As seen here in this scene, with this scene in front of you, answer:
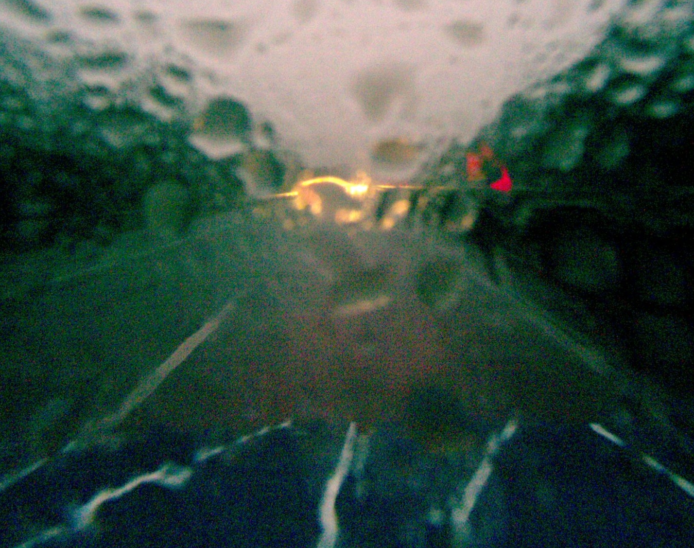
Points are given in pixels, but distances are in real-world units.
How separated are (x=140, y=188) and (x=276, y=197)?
1483 cm

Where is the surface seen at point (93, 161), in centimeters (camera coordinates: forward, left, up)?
(3626, 1994, 889)

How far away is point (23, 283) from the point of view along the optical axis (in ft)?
30.5

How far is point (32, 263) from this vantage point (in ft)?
38.8

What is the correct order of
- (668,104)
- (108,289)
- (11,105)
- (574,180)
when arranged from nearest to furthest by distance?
(108,289) < (668,104) < (11,105) < (574,180)

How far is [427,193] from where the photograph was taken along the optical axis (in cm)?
2836

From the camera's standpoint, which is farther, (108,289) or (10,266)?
(10,266)

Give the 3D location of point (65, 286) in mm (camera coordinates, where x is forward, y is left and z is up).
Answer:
(8828, 5119, -185)

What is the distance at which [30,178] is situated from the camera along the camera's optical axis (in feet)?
98.3

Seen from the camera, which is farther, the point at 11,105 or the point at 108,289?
the point at 11,105

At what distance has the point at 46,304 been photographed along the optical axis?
7441 millimetres

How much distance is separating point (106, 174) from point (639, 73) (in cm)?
6145

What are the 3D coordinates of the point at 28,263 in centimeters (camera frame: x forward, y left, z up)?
(1180, 781, 32)

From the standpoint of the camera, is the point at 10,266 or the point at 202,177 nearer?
the point at 10,266

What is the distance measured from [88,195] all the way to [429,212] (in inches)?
1181

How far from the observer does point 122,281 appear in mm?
8975

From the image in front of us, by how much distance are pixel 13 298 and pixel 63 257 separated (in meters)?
5.19

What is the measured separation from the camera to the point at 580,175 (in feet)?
223

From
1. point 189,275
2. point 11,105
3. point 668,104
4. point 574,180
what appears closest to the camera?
point 189,275

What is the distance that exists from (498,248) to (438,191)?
1475 centimetres

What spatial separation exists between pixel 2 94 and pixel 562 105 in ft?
261

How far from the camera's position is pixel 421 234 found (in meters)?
14.6

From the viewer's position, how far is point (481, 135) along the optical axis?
2871 inches
